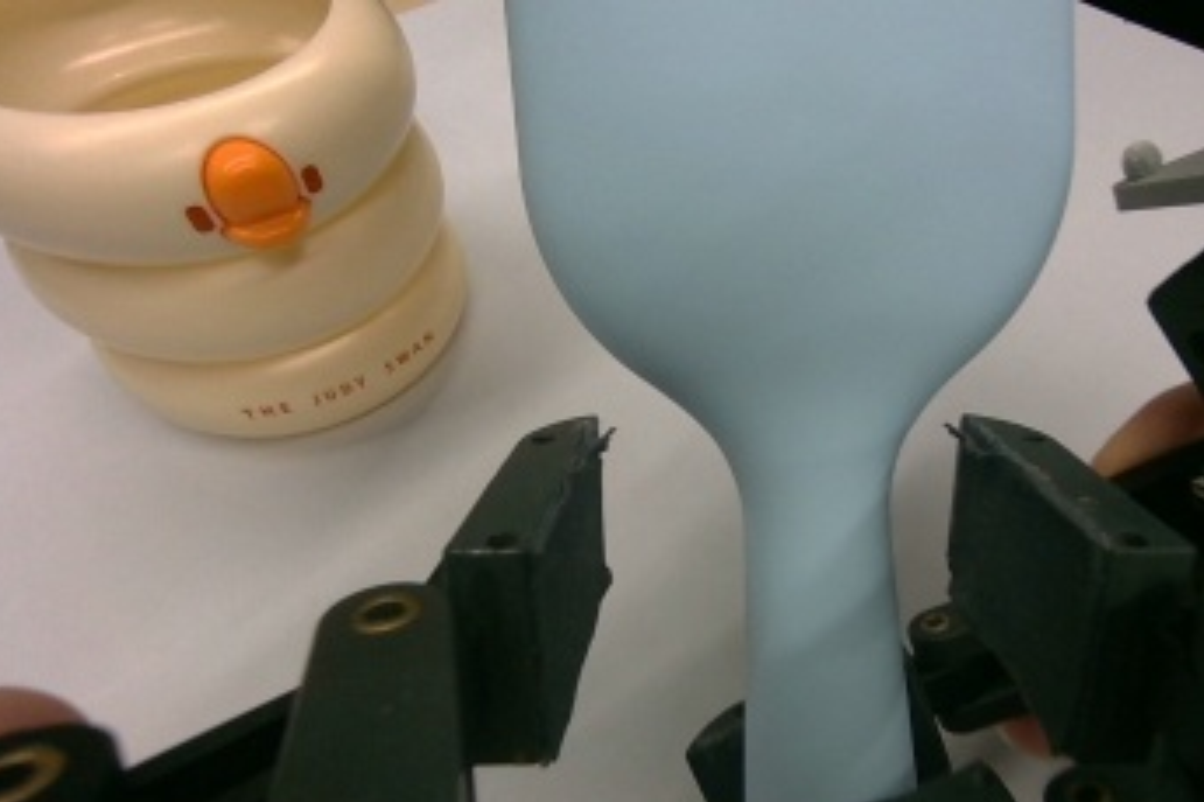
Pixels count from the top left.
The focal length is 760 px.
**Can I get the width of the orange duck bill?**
Close to 1.6 cm.

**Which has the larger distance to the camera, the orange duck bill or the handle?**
The orange duck bill is the more distant one.

